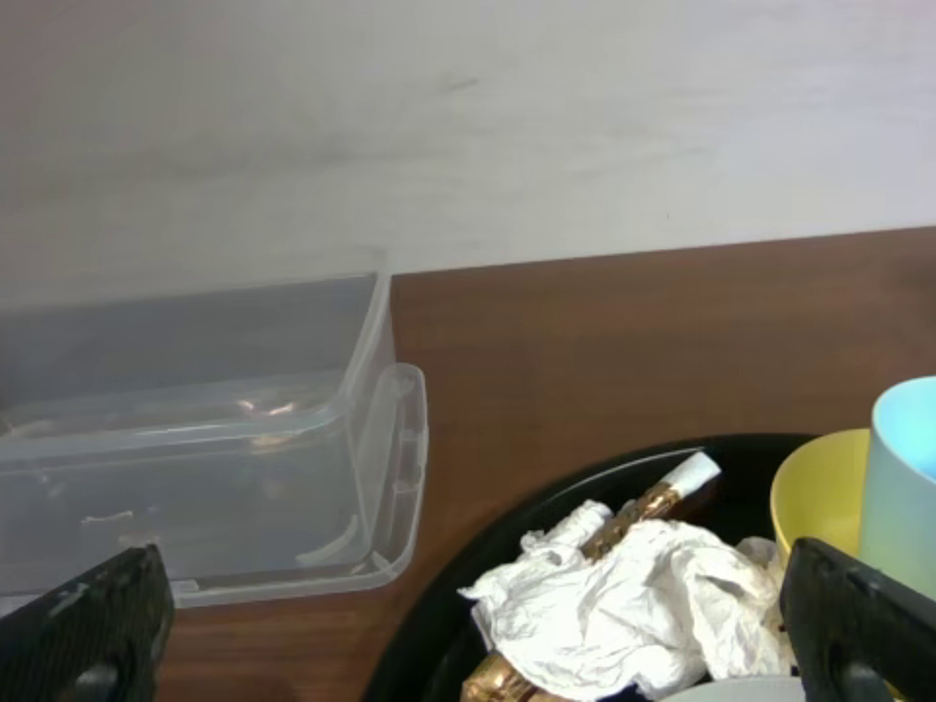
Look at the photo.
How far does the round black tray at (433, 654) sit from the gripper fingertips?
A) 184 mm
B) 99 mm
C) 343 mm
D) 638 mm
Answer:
A) 184 mm
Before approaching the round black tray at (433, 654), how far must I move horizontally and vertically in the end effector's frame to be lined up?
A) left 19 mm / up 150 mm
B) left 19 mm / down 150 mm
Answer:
B) left 19 mm / down 150 mm
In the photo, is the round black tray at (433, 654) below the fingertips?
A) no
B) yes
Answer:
B) yes
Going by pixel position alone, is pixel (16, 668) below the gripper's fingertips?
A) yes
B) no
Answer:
A) yes
